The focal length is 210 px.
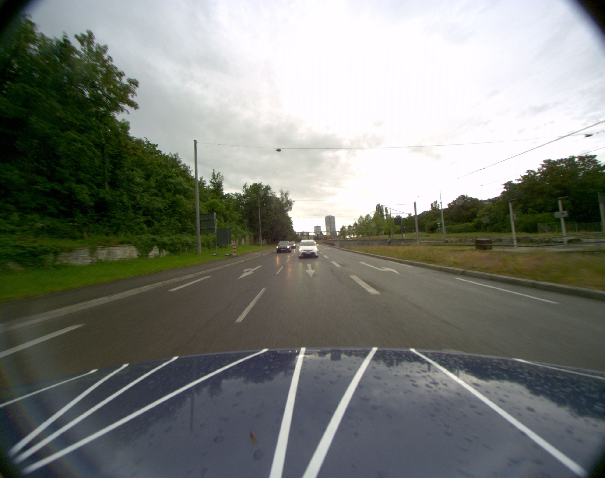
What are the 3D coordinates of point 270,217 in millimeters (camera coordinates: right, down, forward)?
(-7875, -5648, 50058)

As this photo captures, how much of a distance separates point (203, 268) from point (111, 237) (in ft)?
23.3

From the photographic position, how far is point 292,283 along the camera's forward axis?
8.15m

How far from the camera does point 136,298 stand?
683 cm

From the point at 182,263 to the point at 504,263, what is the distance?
54.3 feet

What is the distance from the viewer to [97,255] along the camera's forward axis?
1229 cm

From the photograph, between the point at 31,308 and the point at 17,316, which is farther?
the point at 31,308

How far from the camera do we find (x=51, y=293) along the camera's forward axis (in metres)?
6.84

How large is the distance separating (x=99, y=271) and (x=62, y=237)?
189 inches

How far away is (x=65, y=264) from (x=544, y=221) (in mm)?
62816

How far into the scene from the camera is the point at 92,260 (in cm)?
1196

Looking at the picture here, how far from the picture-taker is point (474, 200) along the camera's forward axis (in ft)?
224

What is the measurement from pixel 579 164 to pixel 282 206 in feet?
215

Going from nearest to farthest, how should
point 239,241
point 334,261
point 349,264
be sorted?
1. point 349,264
2. point 334,261
3. point 239,241

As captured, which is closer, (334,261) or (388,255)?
(334,261)

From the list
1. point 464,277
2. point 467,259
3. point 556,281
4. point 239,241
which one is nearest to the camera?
point 556,281

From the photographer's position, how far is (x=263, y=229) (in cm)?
4853

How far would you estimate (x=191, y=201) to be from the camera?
85.3ft

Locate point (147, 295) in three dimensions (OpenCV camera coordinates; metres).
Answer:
(-5.32, 1.85, 7.23)

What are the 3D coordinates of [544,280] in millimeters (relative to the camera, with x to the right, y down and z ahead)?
(7407, 1207, 6542)

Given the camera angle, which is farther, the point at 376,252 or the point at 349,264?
the point at 376,252

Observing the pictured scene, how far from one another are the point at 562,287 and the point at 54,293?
50.1 feet

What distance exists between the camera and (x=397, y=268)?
450 inches
